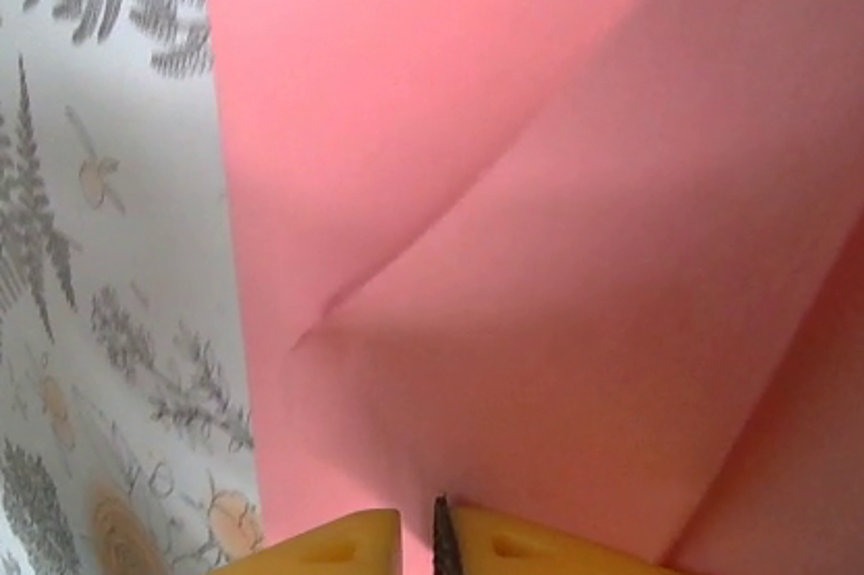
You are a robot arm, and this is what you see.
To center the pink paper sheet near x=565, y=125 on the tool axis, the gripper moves 0.012 m right and 0.051 m up.
